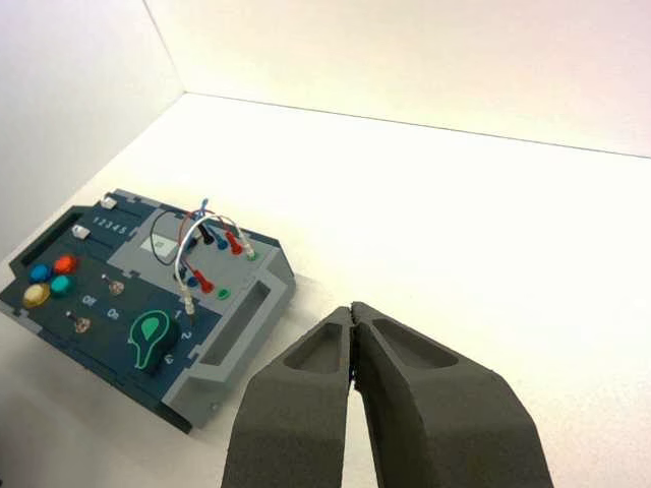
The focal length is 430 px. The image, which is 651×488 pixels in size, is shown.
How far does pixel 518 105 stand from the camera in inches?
24.00

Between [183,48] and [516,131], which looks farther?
[183,48]

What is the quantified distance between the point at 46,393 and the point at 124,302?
0.181m

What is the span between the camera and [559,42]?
0.525m

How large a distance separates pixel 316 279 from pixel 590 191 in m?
0.377

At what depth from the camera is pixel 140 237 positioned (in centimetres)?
56.0

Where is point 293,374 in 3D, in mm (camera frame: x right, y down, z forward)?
(-6, 26, 85)

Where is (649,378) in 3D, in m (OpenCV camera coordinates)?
(0.309, 0.129, 0.408)

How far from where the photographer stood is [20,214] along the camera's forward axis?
740 mm

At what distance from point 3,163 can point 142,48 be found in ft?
1.137

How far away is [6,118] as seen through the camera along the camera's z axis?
685mm

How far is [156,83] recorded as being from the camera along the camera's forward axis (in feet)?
2.992

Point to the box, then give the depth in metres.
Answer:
(234, 337), 0.460 metres

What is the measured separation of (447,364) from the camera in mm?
90

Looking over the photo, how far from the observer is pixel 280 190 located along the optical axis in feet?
2.287

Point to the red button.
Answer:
[65, 262]

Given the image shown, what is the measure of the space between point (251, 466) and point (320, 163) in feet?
2.206

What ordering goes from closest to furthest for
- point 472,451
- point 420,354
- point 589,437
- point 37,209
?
point 472,451 → point 420,354 → point 589,437 → point 37,209

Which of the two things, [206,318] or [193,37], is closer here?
[206,318]
